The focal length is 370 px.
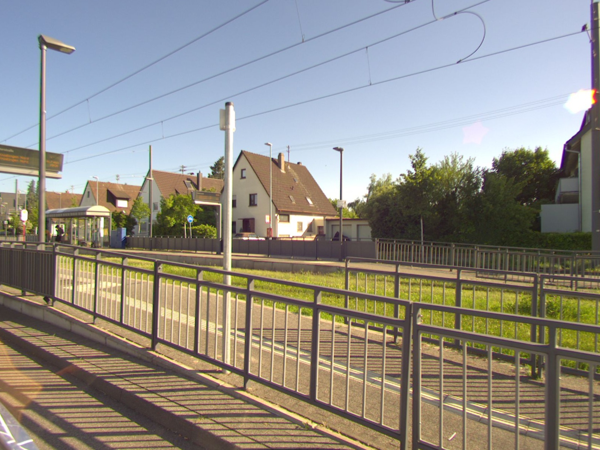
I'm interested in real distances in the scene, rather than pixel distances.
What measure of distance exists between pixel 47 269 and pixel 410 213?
1782 cm

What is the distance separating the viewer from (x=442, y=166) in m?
24.5

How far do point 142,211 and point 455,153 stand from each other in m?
29.0

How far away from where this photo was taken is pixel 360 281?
11.2 m

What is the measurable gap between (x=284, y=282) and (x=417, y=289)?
3.41 m

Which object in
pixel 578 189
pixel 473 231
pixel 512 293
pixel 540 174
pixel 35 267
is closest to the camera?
pixel 35 267

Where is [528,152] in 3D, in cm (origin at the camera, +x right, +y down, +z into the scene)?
(2280, -710, 3792)

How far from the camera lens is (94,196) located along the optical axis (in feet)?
200

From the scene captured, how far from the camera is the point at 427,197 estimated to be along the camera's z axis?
19.8 m

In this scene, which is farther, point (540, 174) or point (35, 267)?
point (540, 174)

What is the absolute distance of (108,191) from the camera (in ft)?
208

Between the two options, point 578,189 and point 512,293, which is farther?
point 578,189

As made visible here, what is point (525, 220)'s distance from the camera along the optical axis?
20672 mm

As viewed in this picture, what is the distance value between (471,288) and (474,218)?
13.3 m

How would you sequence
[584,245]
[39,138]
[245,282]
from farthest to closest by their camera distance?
[584,245], [245,282], [39,138]

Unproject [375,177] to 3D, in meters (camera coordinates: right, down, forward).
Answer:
(14.16, -8.71, 71.14)

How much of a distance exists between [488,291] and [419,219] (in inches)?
595

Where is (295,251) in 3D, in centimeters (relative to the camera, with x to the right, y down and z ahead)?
(-23, 119, 1718)

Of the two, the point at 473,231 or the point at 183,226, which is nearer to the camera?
the point at 473,231

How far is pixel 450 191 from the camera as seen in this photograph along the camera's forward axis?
78.5 feet

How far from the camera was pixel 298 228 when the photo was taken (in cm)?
4013

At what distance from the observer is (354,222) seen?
3594cm

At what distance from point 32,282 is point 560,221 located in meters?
26.7
